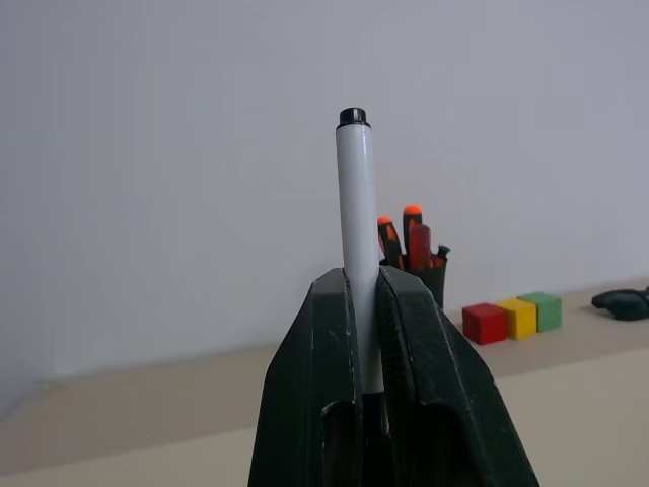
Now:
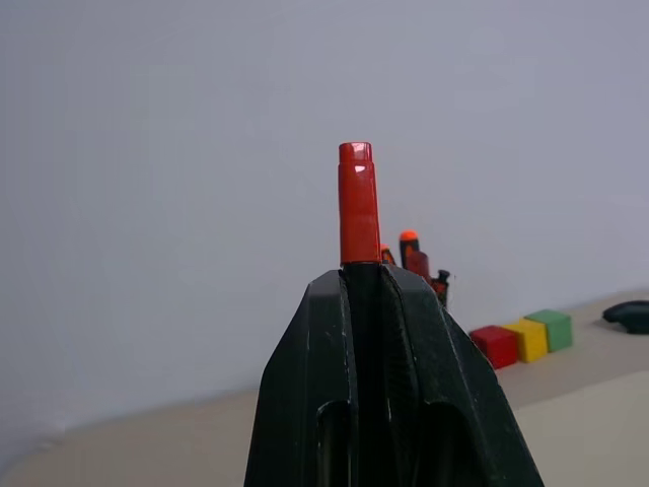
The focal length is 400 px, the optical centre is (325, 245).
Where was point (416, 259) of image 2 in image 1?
[418, 232]
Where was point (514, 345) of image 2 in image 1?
[505, 322]
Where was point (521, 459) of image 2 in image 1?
on the gripper
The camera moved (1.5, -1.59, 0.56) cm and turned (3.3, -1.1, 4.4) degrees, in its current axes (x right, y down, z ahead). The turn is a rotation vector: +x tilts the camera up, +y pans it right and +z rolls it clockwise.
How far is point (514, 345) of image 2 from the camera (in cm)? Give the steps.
In image 1: (505, 322)
Lens distortion: small
With the camera's turn undone = (505, 322) rotated by (-3.3, 1.1, -4.4) degrees = (523, 332)
Parallax in y = 332 - 345 = -13 px
Pixels from centre = 332 - 245 = 87 px
Depth = (focal length * move down - pixels from centre * move ahead) / parallax = (400 * (-1.59) - 87 * 0.56) / (-13) = (-636 - 48.72) / (-13) = -684.72 / (-13) = 52.7 cm
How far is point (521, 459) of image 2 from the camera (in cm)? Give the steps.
In image 1: it moves with the camera, so can't triangulate
Depth by eye: about 5.4 cm
